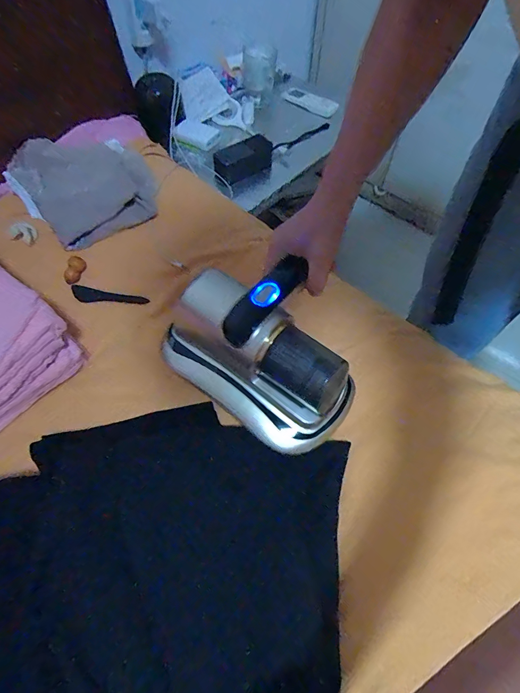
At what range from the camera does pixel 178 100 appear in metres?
0.86

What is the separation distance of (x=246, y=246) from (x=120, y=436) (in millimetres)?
363

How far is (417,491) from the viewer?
433 mm

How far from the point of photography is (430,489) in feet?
1.42

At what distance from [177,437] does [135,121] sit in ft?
2.33

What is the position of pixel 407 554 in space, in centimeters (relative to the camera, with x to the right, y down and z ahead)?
(15.9, 22.4, 40.3)

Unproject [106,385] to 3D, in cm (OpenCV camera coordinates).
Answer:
(-21.1, 5.3, 51.0)

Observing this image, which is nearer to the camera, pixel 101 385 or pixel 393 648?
pixel 393 648

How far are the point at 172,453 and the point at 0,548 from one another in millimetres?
181

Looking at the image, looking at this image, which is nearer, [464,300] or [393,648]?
[393,648]

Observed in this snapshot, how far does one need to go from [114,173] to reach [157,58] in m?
0.40

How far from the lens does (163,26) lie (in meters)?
0.83

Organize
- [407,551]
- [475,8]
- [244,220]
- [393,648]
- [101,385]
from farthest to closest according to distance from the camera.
[244,220] > [101,385] > [407,551] > [393,648] > [475,8]

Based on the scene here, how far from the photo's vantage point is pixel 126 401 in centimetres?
51.8

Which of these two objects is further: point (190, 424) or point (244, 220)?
point (244, 220)

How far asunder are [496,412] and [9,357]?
59.2cm

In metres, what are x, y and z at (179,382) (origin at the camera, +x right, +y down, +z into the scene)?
(-0.118, 0.052, 0.545)

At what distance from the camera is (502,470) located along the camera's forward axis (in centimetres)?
44.2

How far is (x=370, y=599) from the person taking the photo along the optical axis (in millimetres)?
380

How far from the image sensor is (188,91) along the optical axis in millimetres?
894

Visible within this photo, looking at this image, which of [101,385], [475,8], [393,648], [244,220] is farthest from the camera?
[244,220]

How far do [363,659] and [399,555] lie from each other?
0.10m

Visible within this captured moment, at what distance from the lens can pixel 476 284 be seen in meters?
0.54
